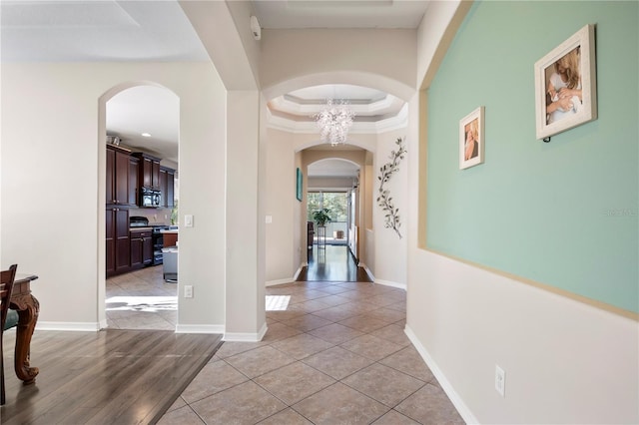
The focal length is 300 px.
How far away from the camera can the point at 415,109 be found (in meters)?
2.88

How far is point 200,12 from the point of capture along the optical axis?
1814 millimetres

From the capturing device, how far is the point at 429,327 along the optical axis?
2.36 metres

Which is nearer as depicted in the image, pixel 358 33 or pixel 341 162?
pixel 358 33

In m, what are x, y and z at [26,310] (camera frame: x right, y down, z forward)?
(-1.95, 0.66, 2.01)

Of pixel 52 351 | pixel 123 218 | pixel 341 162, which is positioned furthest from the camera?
pixel 341 162

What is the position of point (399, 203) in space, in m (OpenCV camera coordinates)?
(1.32, -0.16, 4.95)

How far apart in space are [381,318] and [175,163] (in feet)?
26.2

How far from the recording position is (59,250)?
310 centimetres

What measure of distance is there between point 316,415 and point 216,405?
62 centimetres

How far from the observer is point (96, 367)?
228cm

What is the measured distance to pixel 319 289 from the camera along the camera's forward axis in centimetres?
478

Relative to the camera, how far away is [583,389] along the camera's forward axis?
3.12 feet

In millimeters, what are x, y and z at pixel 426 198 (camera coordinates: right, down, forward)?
(975, -132, 2738)

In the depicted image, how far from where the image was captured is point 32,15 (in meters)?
2.46

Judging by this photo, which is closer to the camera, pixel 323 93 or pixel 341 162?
pixel 323 93

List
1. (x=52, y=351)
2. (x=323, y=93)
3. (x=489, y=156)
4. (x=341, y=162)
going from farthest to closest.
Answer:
(x=341, y=162) > (x=323, y=93) > (x=52, y=351) > (x=489, y=156)

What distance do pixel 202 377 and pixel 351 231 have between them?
28.8 feet

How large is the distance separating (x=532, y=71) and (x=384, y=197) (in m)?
3.93

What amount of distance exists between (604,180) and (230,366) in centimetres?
248

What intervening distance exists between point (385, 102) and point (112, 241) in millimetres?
5657

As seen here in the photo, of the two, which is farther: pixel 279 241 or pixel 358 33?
pixel 279 241

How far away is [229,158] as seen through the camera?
9.30 ft
